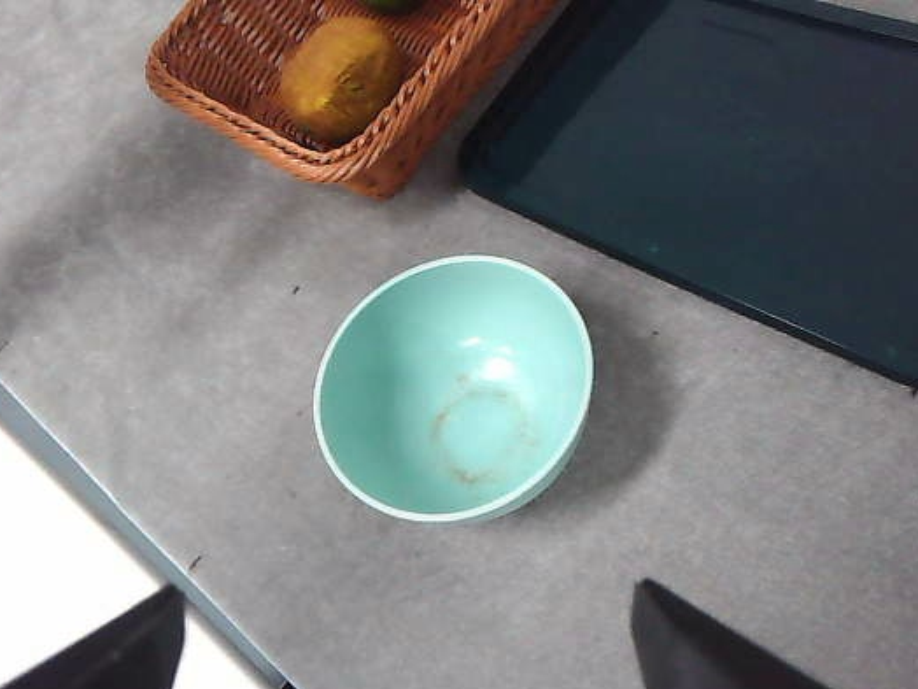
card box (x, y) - can't see any card box
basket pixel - (x=435, y=92)
